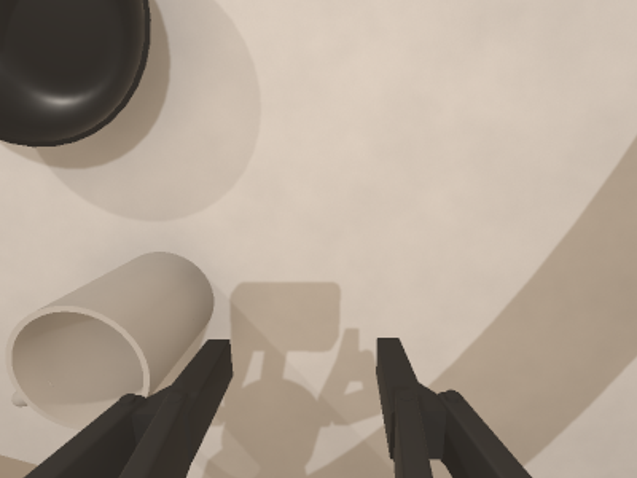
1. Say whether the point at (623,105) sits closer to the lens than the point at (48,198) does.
yes
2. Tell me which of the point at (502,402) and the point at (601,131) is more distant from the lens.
the point at (502,402)
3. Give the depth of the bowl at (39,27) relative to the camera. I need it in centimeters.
21.0 cm
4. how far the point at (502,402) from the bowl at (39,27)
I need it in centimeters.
39.5 cm
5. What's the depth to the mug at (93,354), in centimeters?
22.2 cm
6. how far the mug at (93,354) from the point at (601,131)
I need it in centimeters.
34.3 cm
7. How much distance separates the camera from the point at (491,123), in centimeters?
20.4 cm
